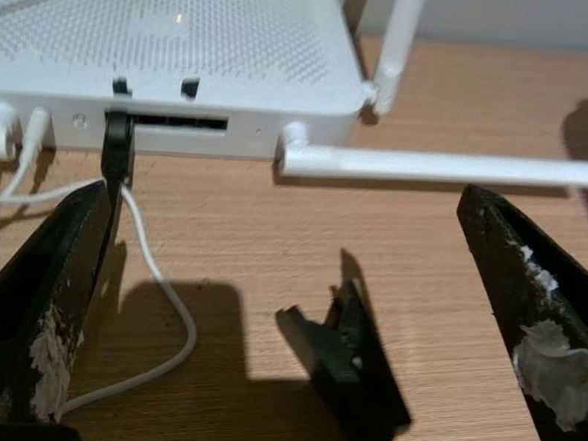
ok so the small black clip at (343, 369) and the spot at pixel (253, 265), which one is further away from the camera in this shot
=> the spot at pixel (253, 265)
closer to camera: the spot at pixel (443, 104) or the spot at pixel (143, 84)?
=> the spot at pixel (143, 84)
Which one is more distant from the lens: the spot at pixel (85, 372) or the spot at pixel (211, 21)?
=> the spot at pixel (211, 21)
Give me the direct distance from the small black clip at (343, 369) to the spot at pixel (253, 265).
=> around 6.0 centimeters
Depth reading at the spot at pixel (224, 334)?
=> around 18.6 centimeters
